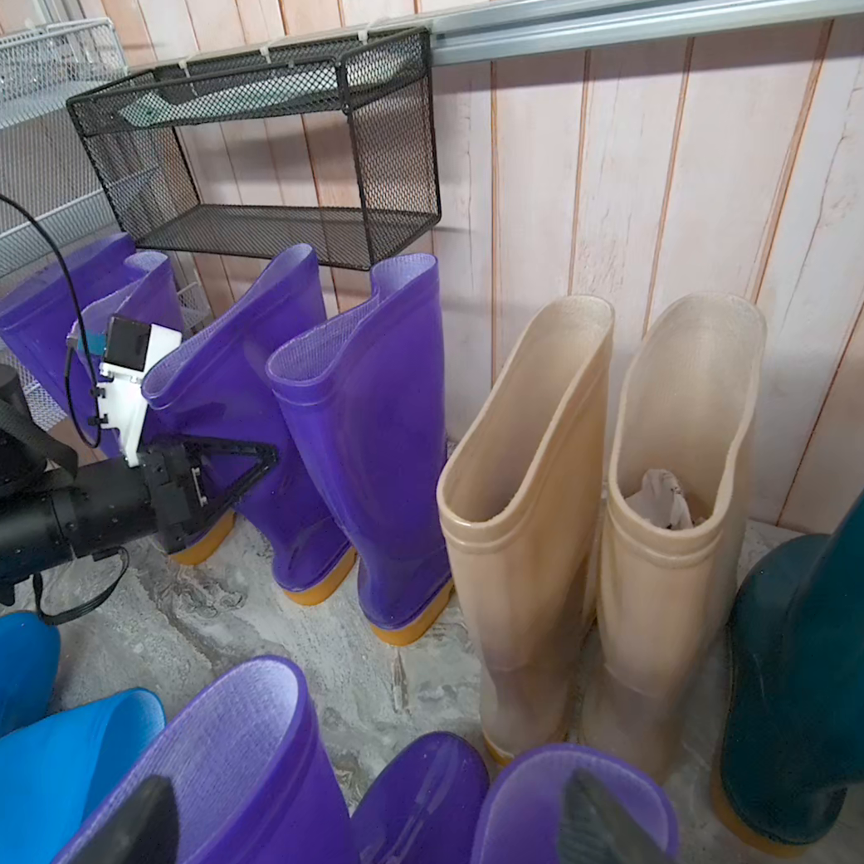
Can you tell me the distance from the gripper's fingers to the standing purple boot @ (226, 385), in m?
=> The gap is 0.322 meters.
